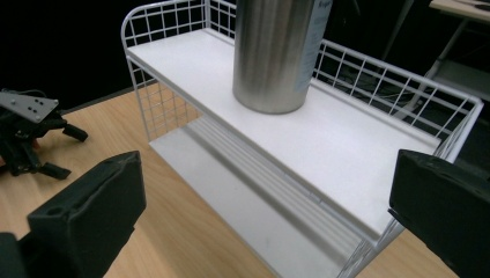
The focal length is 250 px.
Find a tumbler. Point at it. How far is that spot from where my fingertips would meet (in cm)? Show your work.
Where the fingertips would meet: pixel (264, 153), depth ≈ 11.2 cm
Tumbler: pixel (279, 49), depth ≈ 22.4 cm
Forward = object depth − fingertip depth = 22.4 − 11.2 = 11.2 cm
Right of the fingertips ≈ 2.2 cm
Down from the fingertips ≈ -8.6 cm
Straight-line distance = √(forward² + right² + down²) = √(11.2² + 2.2² + (-8.6)²) = 14.3 cm
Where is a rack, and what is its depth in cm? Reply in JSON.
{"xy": [369, 156], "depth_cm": 23.7}
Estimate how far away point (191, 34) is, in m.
0.425
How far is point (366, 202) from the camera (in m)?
0.199
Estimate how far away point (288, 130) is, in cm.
25.5
